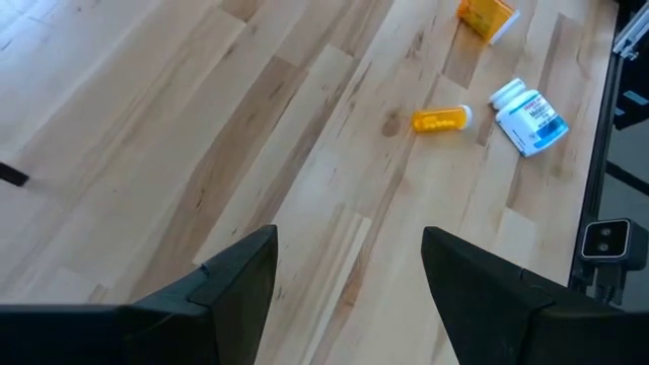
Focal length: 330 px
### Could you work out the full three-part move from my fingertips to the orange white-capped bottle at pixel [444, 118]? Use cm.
12.1 to the right, 0.1 up and 27.3 forward

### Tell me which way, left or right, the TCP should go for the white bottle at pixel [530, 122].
right

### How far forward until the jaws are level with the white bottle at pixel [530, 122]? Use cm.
26.9

